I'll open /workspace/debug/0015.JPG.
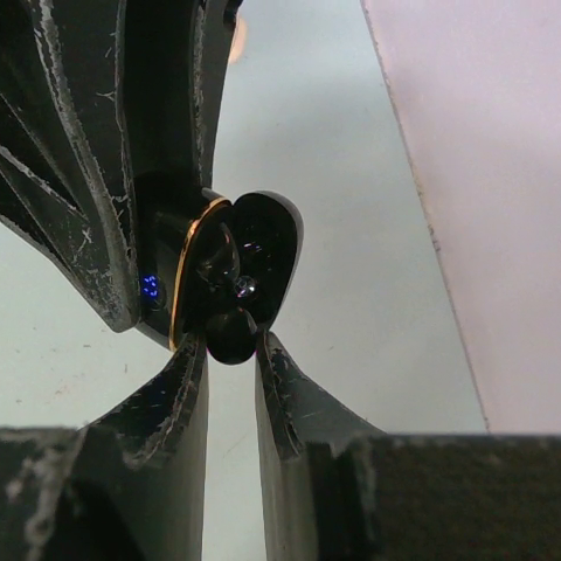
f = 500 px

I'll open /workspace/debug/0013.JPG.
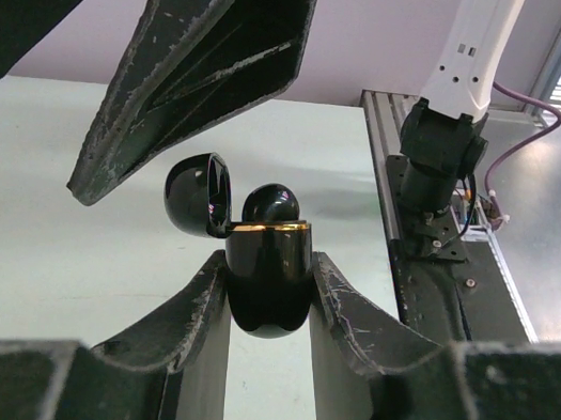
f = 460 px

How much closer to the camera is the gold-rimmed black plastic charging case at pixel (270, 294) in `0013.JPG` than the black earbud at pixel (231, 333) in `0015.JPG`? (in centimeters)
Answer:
2.7
